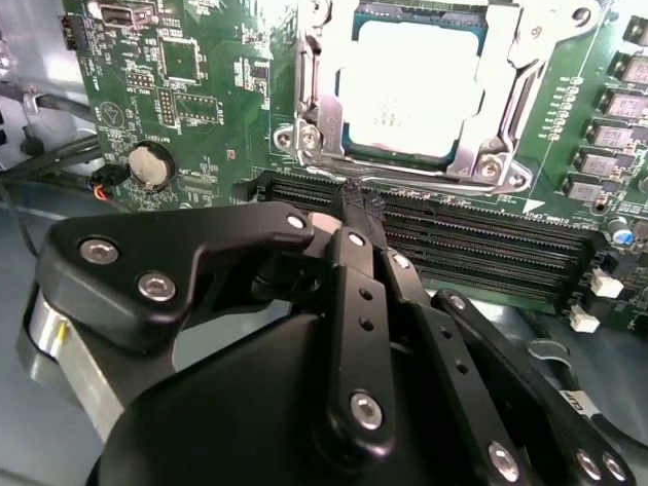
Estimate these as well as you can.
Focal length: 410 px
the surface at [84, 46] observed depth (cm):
17
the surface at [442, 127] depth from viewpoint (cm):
15
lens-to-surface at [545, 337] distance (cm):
18
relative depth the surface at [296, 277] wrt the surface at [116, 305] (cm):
5
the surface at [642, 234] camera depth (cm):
15
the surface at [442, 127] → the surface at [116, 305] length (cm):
12
